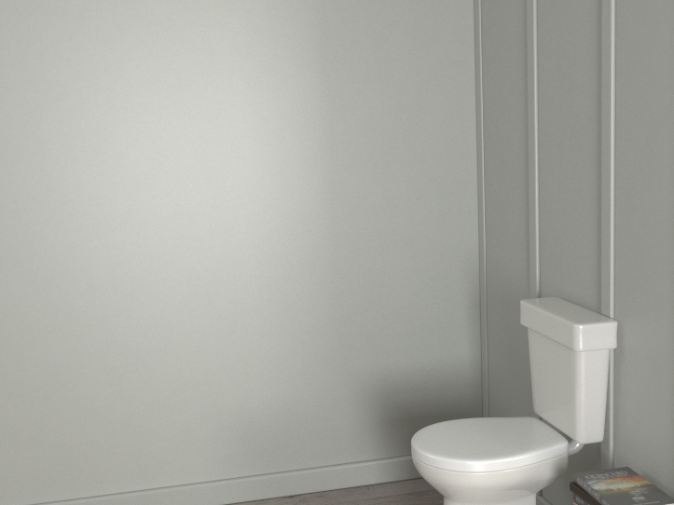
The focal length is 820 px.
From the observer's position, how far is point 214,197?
2774 mm

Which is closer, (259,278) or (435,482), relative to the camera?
(435,482)

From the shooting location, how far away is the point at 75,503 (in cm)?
279

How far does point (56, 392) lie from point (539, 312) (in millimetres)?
1591

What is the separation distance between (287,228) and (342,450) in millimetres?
847

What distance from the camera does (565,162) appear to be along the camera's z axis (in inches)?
95.6

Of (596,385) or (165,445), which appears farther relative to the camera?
(165,445)

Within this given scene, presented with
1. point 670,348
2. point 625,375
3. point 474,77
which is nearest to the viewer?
point 670,348

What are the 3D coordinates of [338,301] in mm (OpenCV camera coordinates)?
(5, 174, 2942)

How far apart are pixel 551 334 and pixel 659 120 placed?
65 cm

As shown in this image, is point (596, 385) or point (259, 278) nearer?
point (596, 385)

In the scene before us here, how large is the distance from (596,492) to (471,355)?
1066 mm

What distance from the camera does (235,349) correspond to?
113 inches

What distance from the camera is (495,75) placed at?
9.21 feet

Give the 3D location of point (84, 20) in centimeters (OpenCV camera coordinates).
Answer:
(-81, -74, 258)

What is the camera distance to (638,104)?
6.81ft

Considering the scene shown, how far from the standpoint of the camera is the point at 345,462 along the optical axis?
3043mm

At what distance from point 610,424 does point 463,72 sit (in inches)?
51.1

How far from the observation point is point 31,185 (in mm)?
2615

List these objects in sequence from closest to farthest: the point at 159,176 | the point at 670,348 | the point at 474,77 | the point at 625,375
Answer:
the point at 670,348
the point at 625,375
the point at 159,176
the point at 474,77

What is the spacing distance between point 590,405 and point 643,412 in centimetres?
14

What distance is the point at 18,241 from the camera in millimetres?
2630

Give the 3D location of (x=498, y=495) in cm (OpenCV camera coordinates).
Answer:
(43, 66, 228)
